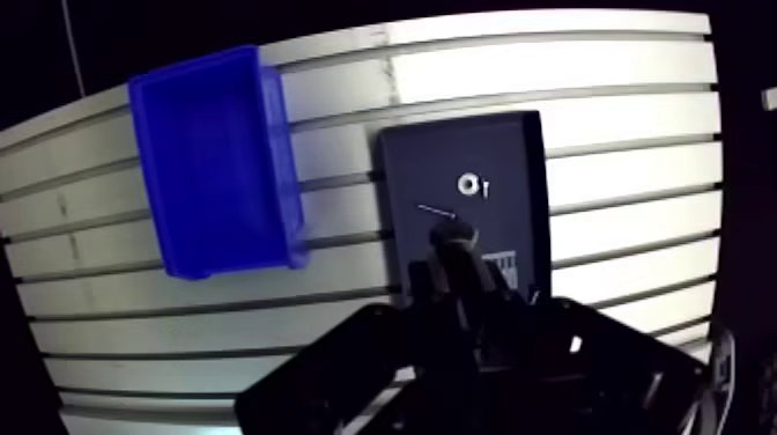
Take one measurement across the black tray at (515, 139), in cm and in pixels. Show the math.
Physical size ≈ 13.7 cm
Edges: (382, 214), (547, 202)
Size in the image = sqrt((547 - 382)^2 + (214 - 202)^2) = 165 px
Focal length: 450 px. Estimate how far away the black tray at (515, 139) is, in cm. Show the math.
Distance from the camera = focal length * physical size / size in the image = 450 * 13.7 / 165 = 37.4 cm
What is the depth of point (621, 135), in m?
0.346
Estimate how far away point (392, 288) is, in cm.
38.9
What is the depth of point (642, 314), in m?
0.384
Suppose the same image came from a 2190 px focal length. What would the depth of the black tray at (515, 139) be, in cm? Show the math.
Distance from the camera = focal length * physical size / size in the image = 2190 * 13.7 / 165 = 181.8 cm
